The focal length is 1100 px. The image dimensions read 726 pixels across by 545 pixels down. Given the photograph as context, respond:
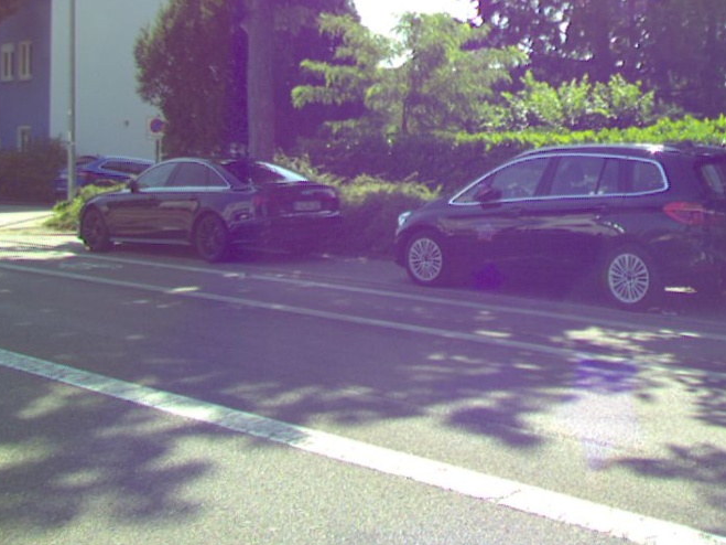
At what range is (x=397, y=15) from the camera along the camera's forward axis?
22462mm

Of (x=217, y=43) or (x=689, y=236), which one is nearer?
(x=689, y=236)

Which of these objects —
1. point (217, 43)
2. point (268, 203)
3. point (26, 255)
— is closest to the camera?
point (268, 203)

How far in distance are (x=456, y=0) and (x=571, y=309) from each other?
2605cm

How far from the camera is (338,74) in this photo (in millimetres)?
23300

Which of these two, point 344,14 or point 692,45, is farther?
point 692,45

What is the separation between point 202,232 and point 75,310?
5.27m

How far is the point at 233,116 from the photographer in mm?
25290

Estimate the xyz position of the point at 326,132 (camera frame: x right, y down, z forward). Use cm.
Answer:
(-76, -295, 2400)

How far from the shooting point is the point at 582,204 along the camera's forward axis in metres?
10.9

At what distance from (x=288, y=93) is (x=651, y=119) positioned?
8.52 metres

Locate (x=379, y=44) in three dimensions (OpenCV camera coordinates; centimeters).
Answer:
(38, -487, 2396)

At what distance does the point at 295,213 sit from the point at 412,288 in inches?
120

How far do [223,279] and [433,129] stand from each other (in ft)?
36.6

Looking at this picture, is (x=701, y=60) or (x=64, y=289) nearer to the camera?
(x=64, y=289)

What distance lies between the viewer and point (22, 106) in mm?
36552

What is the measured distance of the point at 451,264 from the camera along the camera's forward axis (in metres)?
12.5

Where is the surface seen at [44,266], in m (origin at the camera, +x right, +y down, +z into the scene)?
(-4.26, -0.13, 15.49)

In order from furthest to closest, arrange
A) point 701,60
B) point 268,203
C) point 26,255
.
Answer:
point 701,60 → point 26,255 → point 268,203

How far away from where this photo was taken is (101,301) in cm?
1118

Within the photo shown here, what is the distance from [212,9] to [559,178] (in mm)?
15941

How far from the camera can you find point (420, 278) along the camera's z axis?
1272 centimetres

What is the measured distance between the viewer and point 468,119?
25.1m
